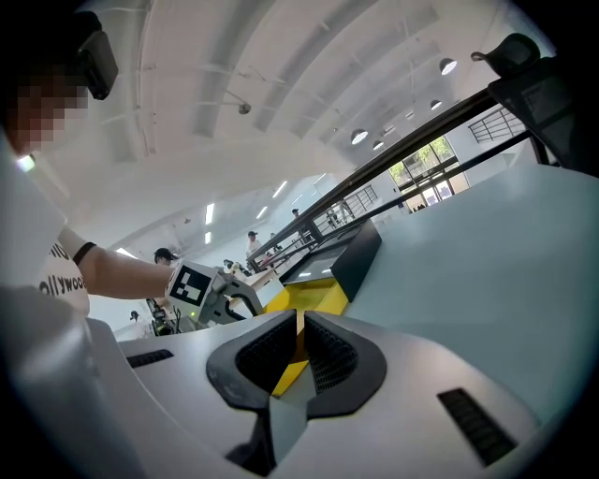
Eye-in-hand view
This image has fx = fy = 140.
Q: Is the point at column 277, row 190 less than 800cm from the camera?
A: yes
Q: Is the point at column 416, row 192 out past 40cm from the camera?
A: yes
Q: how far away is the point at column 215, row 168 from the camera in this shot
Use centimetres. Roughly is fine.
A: 213cm
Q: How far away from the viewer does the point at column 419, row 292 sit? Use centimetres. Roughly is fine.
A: 16cm
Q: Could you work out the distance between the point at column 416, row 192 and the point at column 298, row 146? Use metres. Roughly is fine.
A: 4.26m
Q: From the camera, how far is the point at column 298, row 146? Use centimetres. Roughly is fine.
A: 385cm
